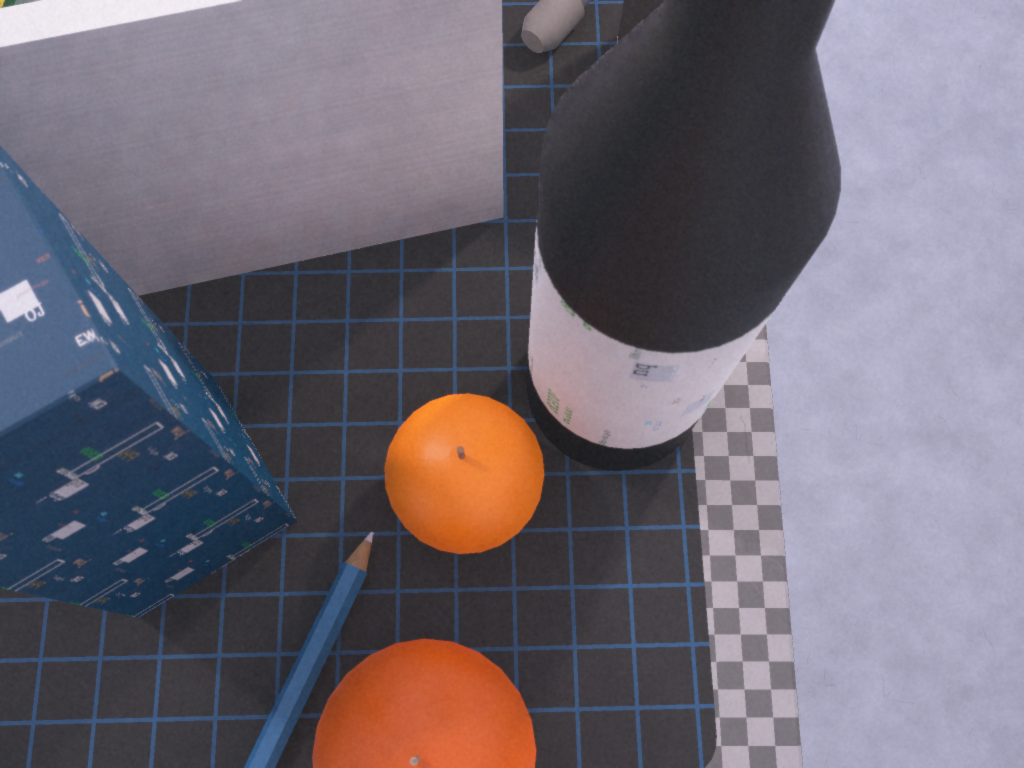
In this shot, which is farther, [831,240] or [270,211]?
[831,240]

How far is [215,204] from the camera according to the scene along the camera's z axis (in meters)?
0.39

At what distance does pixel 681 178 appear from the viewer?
0.21m

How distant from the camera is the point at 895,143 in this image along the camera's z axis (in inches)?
52.00

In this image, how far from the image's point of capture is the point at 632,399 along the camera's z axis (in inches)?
12.56

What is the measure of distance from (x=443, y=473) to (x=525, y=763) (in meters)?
0.10

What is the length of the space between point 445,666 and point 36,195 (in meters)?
0.19

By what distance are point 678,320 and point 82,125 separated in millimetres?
205

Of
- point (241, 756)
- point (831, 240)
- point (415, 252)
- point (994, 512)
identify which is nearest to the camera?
point (241, 756)

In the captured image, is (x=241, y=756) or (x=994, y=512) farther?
(x=994, y=512)

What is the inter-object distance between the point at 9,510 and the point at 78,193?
149mm

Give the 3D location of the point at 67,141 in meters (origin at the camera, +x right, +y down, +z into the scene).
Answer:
(-0.146, -0.080, 0.327)

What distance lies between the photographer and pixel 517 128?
1.532 ft

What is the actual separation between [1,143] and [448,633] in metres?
0.24

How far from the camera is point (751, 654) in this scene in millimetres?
396

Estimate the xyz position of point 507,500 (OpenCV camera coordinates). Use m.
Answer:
(-0.002, 0.043, 0.364)

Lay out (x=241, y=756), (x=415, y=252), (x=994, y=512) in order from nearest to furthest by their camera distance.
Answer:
(x=241, y=756)
(x=415, y=252)
(x=994, y=512)

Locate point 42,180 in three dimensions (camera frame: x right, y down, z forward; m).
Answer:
(-0.162, -0.070, 0.344)

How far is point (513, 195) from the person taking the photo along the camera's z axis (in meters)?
0.46

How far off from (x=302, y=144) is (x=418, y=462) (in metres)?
0.12

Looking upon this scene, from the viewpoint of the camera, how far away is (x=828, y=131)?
22.7cm

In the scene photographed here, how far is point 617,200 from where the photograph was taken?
227 millimetres
